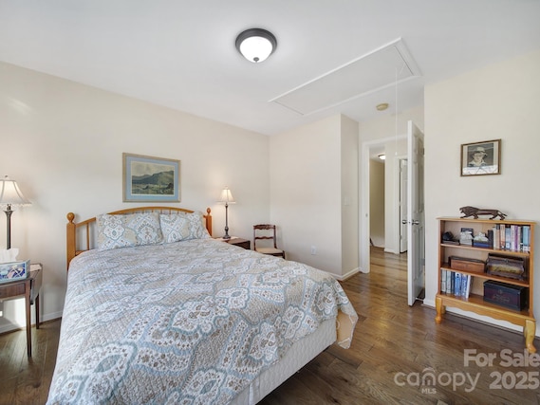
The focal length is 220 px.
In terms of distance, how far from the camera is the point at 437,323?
2305 mm

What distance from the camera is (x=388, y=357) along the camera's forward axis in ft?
5.93

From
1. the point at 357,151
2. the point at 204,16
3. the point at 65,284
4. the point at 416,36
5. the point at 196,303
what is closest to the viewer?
the point at 196,303

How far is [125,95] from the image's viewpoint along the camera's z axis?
2662 mm

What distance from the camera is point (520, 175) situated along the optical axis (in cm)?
218

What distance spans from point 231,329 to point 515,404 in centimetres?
180

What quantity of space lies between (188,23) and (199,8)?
17 centimetres

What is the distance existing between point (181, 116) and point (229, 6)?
1939 mm

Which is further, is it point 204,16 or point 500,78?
point 500,78

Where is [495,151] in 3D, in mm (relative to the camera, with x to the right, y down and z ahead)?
(2140, -488, 2275)

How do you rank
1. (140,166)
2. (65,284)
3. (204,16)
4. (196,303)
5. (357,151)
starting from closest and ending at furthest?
(196,303) → (204,16) → (65,284) → (140,166) → (357,151)

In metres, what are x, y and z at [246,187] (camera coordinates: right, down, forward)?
(-0.45, -0.27, 4.02)

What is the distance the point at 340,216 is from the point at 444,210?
48.1 inches

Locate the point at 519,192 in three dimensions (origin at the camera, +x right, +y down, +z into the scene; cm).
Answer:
(226, -9, 219)

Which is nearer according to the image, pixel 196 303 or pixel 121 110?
pixel 196 303

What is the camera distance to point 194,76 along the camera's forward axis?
231 cm

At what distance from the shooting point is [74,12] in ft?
4.88

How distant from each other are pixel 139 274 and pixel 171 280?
0.28 metres

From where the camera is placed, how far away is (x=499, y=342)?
2024 mm

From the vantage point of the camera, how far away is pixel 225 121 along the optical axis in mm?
3638

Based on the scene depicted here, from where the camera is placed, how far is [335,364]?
1.72 m

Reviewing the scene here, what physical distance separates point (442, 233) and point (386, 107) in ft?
5.90

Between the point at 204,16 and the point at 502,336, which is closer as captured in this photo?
the point at 204,16
